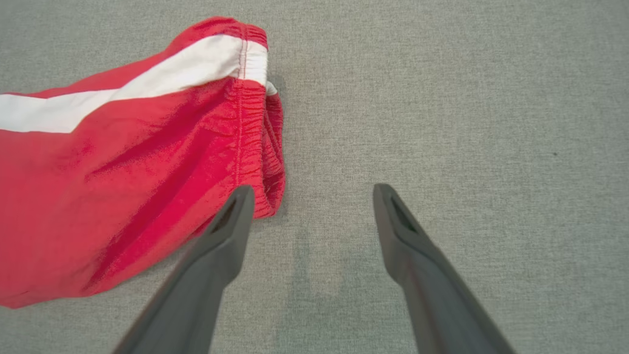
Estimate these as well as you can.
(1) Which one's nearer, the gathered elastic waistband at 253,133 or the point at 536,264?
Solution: The gathered elastic waistband at 253,133.
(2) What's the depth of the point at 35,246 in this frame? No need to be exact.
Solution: 7 inches.
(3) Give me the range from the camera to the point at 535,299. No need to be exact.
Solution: 8 inches.
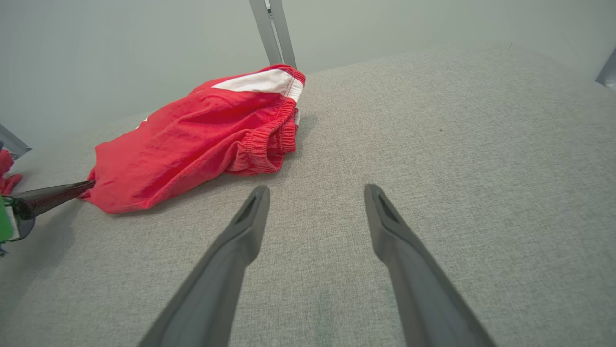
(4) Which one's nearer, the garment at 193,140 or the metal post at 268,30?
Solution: The garment.
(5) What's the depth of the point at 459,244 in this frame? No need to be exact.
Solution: 7 inches.
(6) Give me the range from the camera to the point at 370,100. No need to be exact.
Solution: 12 inches.
